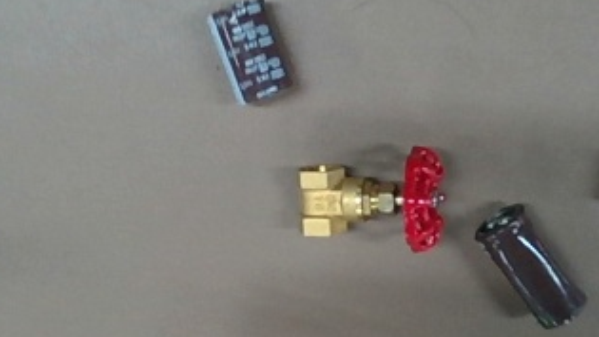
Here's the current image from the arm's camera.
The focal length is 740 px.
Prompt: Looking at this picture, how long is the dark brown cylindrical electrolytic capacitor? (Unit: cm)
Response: 6.6 cm

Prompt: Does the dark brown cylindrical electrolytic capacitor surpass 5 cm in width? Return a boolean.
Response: false

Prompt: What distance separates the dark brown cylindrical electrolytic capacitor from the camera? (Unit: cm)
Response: 37.2 cm

